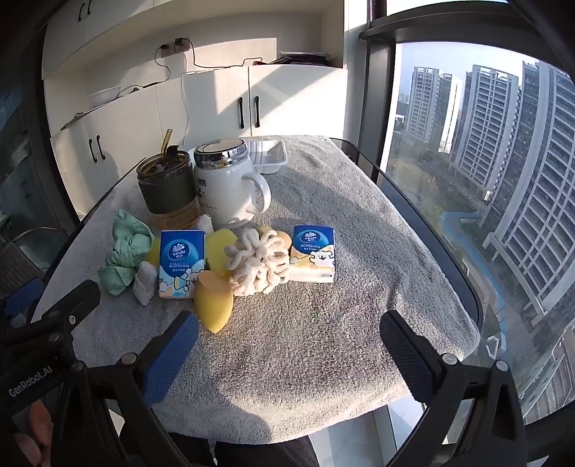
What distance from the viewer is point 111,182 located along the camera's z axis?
2.662 ft

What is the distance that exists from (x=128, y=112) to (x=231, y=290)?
0.978 meters

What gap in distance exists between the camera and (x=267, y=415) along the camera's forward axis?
0.154 m

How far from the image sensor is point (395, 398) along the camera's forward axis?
0.168 meters

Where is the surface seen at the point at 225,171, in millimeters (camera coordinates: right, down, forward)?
(-82, -102, 266)

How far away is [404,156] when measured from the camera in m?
0.847

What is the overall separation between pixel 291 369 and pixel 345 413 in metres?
0.074

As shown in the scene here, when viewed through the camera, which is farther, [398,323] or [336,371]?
[336,371]

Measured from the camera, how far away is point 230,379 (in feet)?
0.555

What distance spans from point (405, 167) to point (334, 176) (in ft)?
2.143

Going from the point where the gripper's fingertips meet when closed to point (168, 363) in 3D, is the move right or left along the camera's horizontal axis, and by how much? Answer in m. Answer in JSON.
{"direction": "left", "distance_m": 0.050}

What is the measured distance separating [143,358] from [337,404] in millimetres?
174

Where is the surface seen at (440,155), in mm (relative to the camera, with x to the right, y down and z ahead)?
(653, -407, 718)

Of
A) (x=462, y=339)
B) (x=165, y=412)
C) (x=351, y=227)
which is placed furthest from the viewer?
(x=351, y=227)

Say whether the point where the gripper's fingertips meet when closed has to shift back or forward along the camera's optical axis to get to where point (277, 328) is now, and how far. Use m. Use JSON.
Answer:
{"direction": "forward", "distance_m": 0.082}

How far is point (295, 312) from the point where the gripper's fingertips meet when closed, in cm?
10.1

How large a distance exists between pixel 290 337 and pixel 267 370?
41 millimetres

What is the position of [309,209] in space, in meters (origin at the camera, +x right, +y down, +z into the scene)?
(0.035, -0.066, 0.362)

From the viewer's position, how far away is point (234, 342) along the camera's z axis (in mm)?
199

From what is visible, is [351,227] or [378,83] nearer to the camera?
[351,227]

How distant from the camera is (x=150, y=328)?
20.0 centimetres

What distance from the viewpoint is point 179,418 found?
0.451 feet

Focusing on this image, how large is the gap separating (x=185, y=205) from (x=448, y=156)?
95.0 centimetres

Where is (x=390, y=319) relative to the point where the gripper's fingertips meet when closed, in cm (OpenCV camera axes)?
(4.8, -0.3, -3.6)

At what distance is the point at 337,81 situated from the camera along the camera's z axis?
0.669 metres

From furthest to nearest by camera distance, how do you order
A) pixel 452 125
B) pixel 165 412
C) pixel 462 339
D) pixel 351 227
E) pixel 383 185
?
pixel 452 125
pixel 383 185
pixel 351 227
pixel 462 339
pixel 165 412
